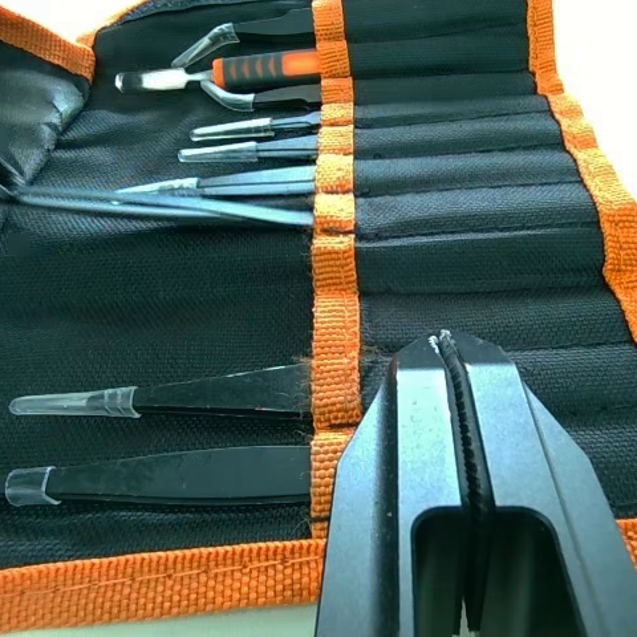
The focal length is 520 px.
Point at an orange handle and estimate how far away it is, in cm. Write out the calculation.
Position in the image: (288, 67)
Edges: (214, 75), (319, 64)
Apparent size = √((319 - 214)² + (75 - 64)²) = 106 px
True size ≈ 3.6 cm
Distance from the camera = focal length · true size / apparent size = 520 · 3.6 / 106 = 17.7 cm
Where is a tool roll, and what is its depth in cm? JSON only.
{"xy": [474, 212], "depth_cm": 12.7}
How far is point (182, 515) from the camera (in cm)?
9.5
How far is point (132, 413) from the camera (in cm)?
10.5
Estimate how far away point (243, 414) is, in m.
0.10
